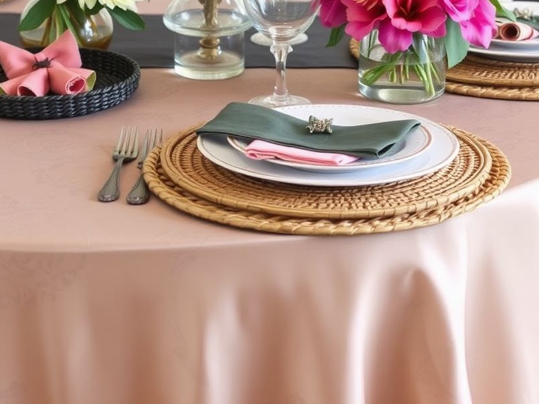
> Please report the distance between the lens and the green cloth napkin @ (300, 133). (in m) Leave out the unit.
1.66
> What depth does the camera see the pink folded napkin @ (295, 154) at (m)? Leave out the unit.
1.59
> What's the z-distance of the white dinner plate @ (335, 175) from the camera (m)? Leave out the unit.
1.59
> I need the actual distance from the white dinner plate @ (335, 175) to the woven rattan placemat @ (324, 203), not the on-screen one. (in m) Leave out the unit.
0.05
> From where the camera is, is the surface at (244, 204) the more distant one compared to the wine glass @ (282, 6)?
no
